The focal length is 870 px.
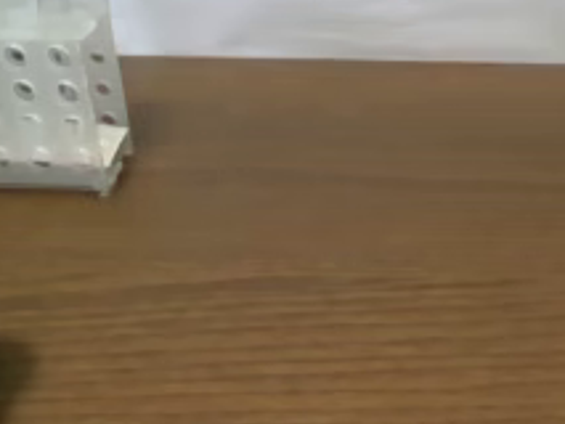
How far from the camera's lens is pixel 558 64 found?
0.598 m

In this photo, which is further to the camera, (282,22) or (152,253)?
(282,22)

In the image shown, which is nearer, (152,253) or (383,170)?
(152,253)

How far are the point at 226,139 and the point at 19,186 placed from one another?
0.386 ft

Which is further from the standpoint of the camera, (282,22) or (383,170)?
(282,22)

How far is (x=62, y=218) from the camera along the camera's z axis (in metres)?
0.468

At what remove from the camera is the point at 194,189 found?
48.4cm

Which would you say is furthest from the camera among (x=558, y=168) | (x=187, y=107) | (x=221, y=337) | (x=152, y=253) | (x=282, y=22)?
(x=282, y=22)

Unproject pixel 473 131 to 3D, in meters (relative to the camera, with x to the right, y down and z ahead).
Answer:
(0.118, -0.050, 0.522)

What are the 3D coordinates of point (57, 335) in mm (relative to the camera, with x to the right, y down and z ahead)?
(-94, 53, 388)

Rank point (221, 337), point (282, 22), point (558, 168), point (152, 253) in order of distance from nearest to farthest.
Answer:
1. point (221, 337)
2. point (152, 253)
3. point (558, 168)
4. point (282, 22)

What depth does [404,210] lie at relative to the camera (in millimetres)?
453

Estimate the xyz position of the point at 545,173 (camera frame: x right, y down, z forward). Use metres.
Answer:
(0.149, -0.022, 0.475)

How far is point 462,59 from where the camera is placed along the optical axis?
2.003ft

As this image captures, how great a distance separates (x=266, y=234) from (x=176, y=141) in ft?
0.381

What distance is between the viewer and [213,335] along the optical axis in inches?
15.02

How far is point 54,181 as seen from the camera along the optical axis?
0.487 m

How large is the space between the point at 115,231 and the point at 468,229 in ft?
0.583

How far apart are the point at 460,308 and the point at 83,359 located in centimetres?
16.2

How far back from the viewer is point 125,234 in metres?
0.453

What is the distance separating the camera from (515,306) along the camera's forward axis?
1.250 feet

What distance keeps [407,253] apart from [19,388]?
181 millimetres

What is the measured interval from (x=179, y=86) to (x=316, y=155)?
0.133 metres
